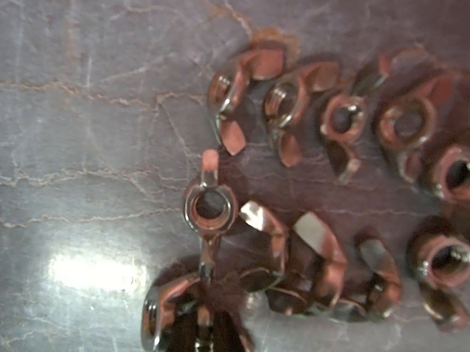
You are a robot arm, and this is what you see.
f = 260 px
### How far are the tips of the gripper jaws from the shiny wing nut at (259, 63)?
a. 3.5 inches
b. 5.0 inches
a

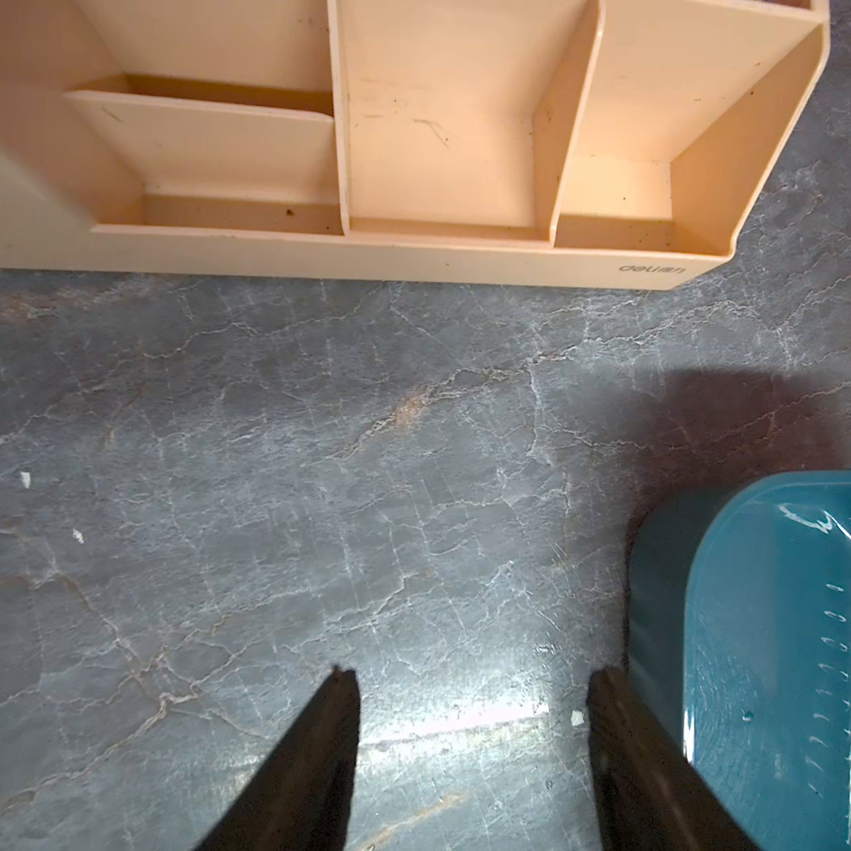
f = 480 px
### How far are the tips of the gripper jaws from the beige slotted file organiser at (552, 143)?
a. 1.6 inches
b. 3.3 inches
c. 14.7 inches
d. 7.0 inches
d

